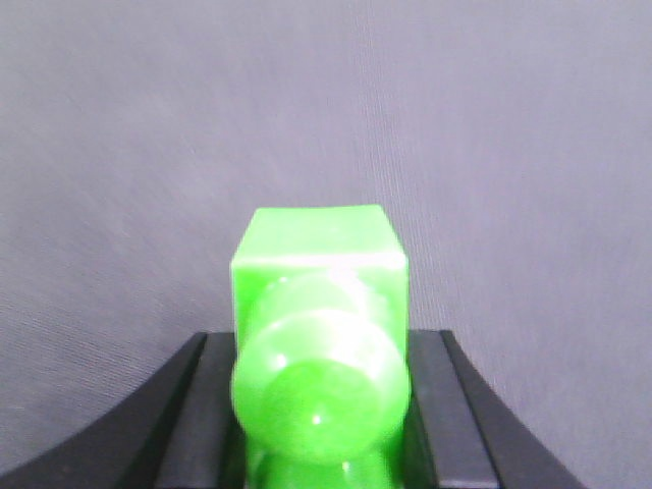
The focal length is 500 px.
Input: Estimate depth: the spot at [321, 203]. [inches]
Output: Roughly 13 inches from the viewpoint.
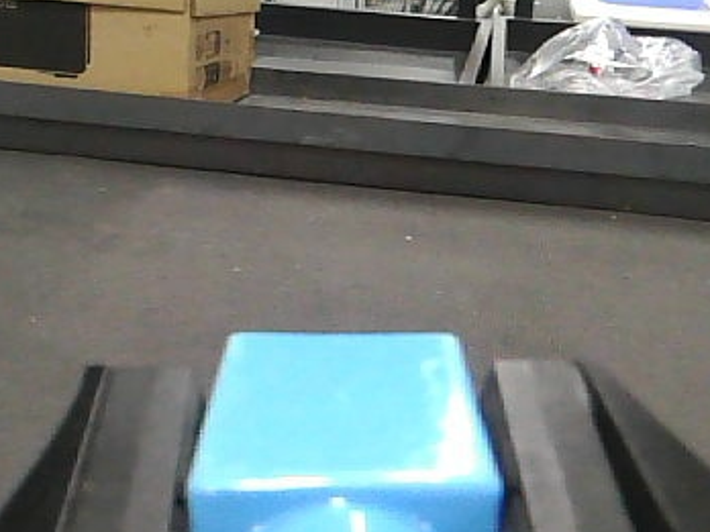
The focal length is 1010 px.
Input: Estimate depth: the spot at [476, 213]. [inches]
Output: Roughly 38 inches from the viewpoint.
